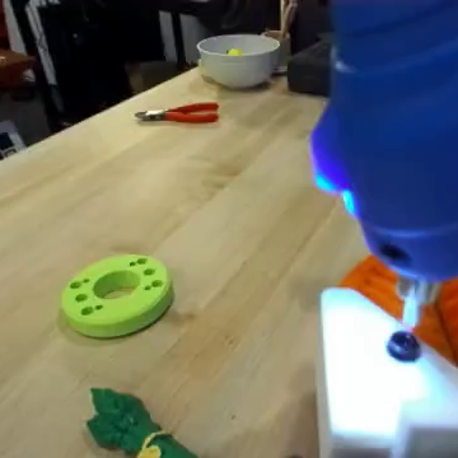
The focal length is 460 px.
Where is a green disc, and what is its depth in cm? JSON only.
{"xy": [117, 294], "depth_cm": 40.9}
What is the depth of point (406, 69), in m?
0.073
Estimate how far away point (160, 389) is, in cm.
33.5
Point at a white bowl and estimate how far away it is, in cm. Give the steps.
Location: (239, 71)
Edges: (200, 61), (276, 61)
Apparent span = 276 − 200 = 76 px
Physical span ≈ 13.8 cm
Depth = focal length × physical span / apparent span = 460 × 13.8 / 76 = 83.5 cm
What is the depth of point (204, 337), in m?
0.376
